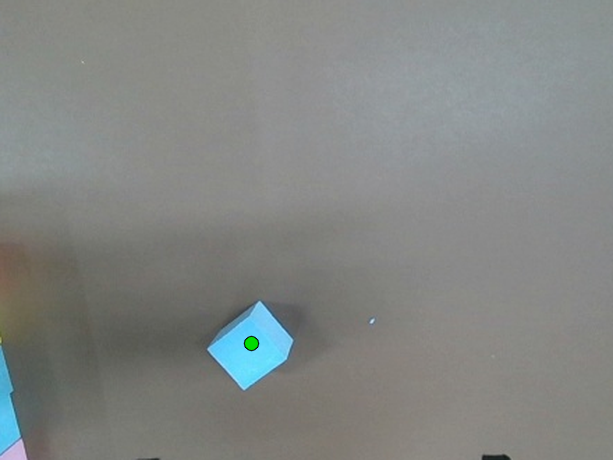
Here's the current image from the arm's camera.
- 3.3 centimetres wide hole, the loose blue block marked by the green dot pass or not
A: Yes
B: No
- B
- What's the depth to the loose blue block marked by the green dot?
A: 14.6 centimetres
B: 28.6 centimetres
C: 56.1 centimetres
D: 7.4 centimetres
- C
